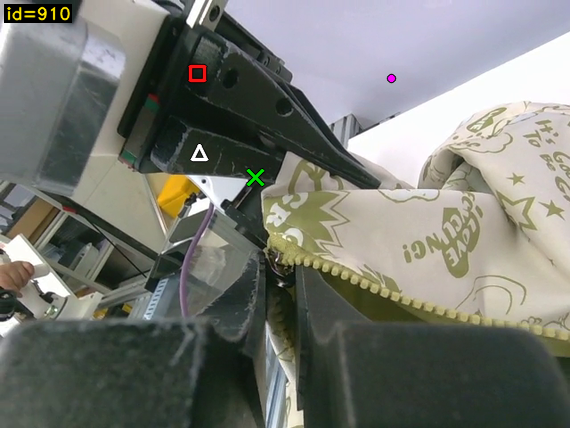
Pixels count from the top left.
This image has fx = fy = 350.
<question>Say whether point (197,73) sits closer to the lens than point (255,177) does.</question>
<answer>yes</answer>
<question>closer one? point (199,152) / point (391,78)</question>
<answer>point (199,152)</answer>
